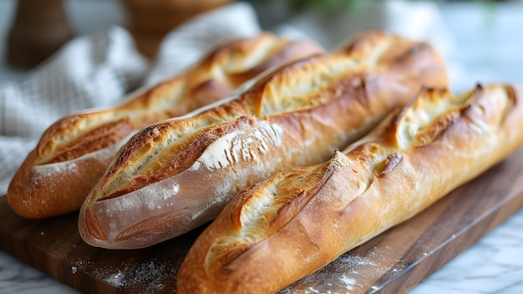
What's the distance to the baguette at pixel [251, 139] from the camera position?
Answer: Looks like 0.728 m.
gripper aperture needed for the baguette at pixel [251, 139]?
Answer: About 0.059 m, judging by the image.
